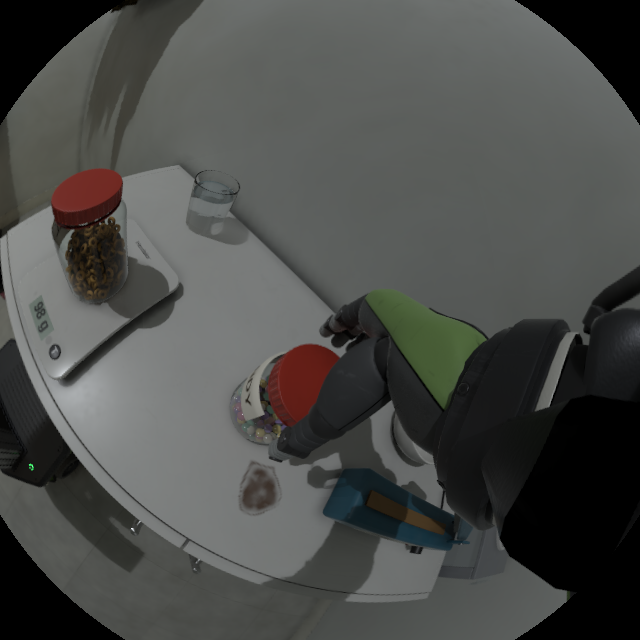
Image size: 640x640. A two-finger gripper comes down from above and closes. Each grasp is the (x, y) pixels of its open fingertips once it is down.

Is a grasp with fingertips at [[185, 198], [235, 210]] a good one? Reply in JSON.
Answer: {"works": true}

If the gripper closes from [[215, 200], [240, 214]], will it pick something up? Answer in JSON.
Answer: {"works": true}

